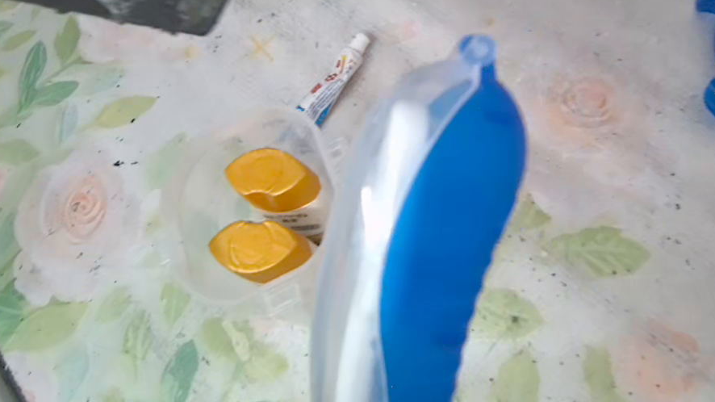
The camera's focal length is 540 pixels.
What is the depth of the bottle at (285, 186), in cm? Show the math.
Actual span: about 2.9 cm
Opposite edges: (264, 216), (303, 164)
Span in the image = sqrt((303 - 264)^2 + (216 - 164)^2) = 65 px
Distance = focal length * actual span / span in the image = 540 * 2.9 / 65 = 24.1 cm
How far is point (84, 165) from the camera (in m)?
0.426
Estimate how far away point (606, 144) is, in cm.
34.3
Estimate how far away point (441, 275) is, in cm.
7.2
